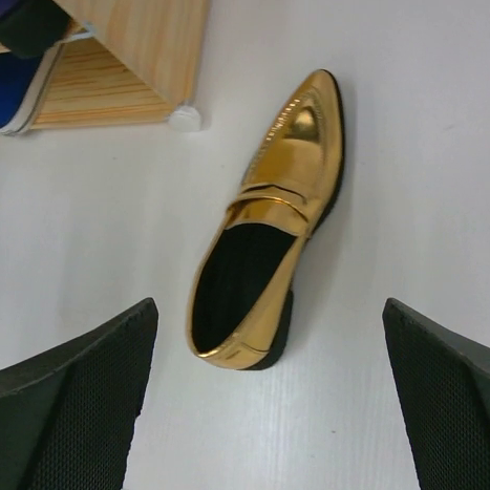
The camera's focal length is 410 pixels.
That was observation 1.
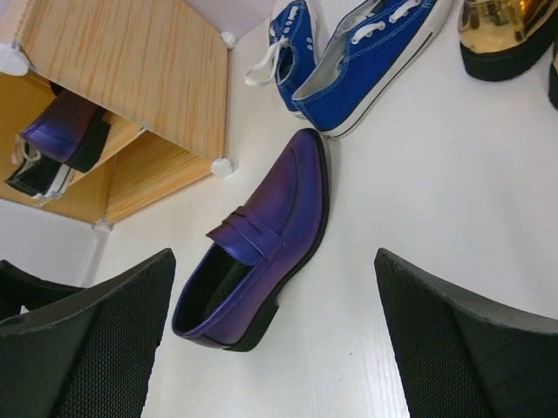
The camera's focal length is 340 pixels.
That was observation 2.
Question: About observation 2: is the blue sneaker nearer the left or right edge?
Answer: Right.

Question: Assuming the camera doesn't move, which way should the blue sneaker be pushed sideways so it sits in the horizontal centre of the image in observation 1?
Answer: Right.

